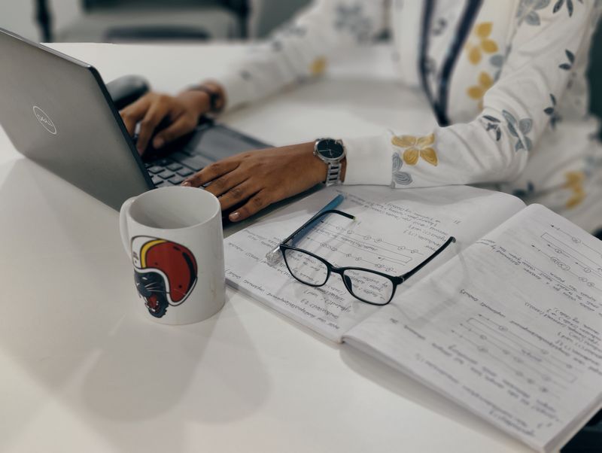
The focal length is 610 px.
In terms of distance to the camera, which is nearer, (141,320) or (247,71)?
(141,320)

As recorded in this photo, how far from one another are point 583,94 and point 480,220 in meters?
0.50

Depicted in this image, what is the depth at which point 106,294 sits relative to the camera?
2.18ft

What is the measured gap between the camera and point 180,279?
0.59 m

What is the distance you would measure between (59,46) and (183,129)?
1.01ft

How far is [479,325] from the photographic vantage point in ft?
1.95

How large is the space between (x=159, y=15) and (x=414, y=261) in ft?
5.95

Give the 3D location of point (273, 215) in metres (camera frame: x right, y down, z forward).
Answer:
(-0.04, -0.01, 0.79)

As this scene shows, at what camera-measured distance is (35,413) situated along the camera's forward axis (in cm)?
52

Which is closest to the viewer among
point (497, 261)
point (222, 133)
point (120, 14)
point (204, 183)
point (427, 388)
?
point (427, 388)

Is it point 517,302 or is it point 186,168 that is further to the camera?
point 186,168

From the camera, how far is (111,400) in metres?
0.53

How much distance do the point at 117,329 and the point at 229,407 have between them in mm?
159

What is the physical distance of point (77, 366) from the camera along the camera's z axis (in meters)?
0.57

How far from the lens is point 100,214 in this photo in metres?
0.81

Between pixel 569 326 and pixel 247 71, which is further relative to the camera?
pixel 247 71

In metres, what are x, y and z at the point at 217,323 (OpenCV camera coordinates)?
(-0.09, 0.10, 0.62)

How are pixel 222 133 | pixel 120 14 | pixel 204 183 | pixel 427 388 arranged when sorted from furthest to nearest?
pixel 120 14 → pixel 222 133 → pixel 204 183 → pixel 427 388

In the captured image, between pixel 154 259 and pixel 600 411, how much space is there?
0.45m

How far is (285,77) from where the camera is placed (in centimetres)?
124

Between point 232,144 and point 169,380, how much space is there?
493 millimetres

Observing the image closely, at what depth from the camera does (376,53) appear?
142 cm

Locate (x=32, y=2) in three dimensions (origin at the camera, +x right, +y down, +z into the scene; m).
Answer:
(-0.75, -0.63, 1.71)
